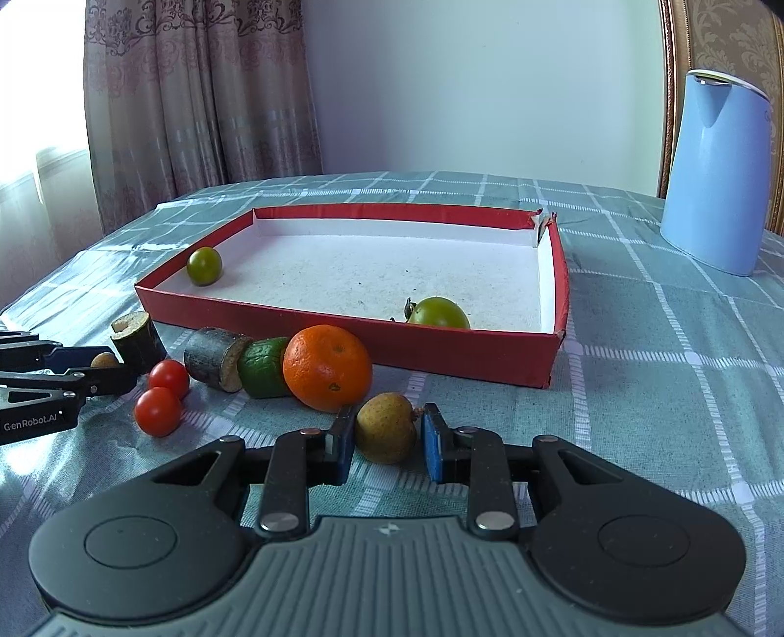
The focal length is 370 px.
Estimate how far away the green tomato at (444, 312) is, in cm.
19.9
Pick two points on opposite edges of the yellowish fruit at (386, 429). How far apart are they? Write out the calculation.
True size ≈ 2.8 cm
Edges: (386, 392), (386, 464)
Apparent size = 464 − 392 = 72 px
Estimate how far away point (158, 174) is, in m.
0.867
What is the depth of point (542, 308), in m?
0.241
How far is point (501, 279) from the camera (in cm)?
28.0
